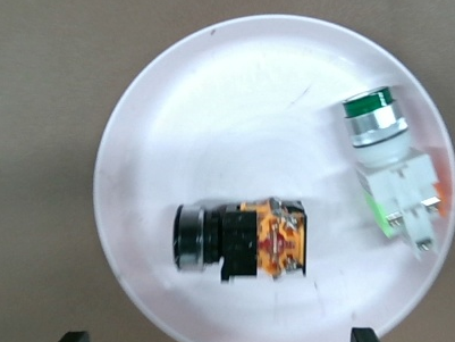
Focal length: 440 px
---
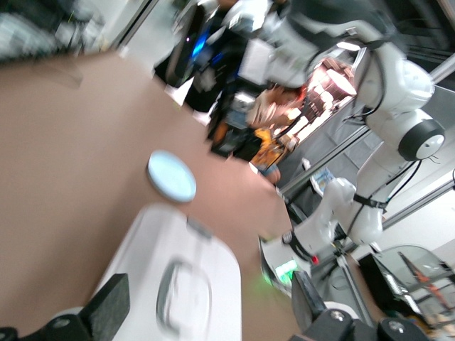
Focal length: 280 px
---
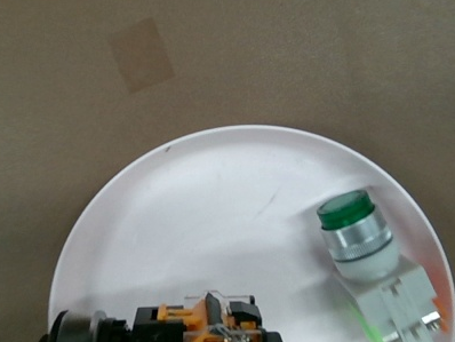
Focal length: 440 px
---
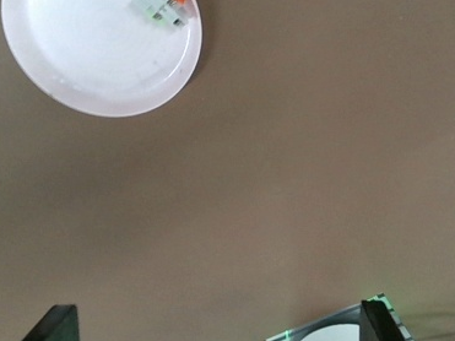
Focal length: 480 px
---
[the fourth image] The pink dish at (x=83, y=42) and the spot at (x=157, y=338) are 46 centimeters apart.
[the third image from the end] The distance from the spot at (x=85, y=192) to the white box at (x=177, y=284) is 29 centimeters.
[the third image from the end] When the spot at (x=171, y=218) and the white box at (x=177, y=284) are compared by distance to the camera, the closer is the white box at (x=177, y=284).
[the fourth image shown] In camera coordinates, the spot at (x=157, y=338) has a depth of 73 centimeters.
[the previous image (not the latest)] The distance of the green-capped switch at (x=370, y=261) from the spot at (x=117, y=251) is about 11 centimeters.
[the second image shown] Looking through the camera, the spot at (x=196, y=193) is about 98 centimeters away.
